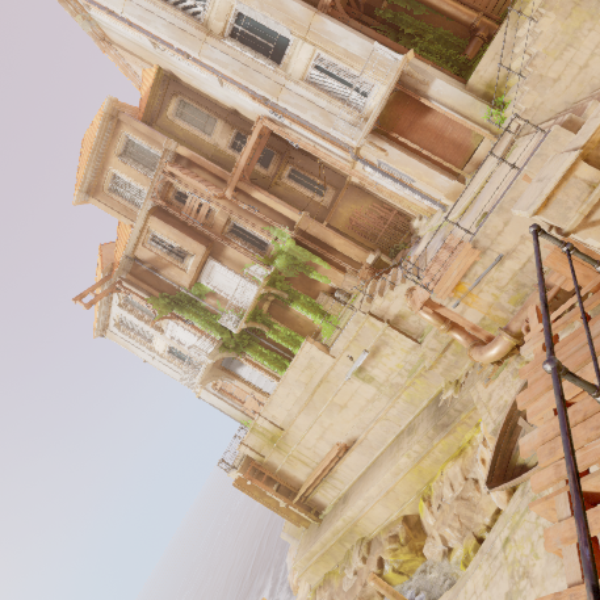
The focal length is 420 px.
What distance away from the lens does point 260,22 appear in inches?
684

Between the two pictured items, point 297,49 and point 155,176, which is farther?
point 155,176

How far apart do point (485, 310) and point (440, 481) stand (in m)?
7.39

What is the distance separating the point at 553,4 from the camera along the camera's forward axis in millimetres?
13364

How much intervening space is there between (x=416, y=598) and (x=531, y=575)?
8576 millimetres

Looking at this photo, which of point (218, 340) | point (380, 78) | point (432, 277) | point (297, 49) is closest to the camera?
point (432, 277)

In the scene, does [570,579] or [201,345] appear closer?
[570,579]

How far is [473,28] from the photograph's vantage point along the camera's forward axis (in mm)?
17272

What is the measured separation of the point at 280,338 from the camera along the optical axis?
2423 cm

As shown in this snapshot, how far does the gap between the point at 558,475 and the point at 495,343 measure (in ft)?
32.0

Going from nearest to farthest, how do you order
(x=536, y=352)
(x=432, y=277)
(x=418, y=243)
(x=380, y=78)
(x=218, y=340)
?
(x=536, y=352)
(x=432, y=277)
(x=380, y=78)
(x=418, y=243)
(x=218, y=340)

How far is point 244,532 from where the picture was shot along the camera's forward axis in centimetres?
6714

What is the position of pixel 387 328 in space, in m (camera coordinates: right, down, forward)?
(3.48, 1.20, 17.18)

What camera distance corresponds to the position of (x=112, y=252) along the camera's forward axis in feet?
91.0

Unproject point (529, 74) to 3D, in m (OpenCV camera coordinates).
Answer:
(7.17, -7.08, 14.03)

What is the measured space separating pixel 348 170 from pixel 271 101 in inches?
194

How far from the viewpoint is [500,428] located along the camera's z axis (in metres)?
12.1

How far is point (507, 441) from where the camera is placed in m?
12.1

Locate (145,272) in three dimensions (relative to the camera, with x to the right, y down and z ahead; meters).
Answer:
(-9.57, -1.66, 25.26)

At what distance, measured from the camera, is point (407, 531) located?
17.3 meters

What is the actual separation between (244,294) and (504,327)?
15.1 metres

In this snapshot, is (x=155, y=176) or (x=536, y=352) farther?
(x=155, y=176)

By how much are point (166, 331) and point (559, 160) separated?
25.2m
